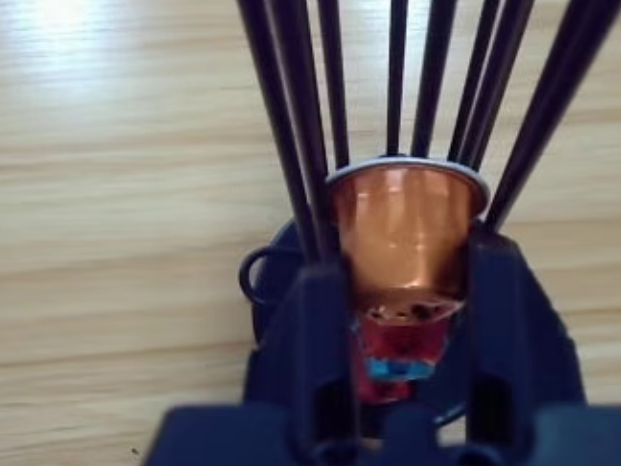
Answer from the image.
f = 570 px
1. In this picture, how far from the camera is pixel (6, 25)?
317 mm
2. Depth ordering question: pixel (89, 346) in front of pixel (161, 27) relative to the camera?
Yes
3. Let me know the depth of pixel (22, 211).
272 mm
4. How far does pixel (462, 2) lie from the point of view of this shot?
300 mm
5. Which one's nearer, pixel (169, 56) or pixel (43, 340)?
Pixel (43, 340)
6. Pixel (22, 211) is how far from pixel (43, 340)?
61 mm
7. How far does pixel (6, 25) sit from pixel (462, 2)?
230 mm
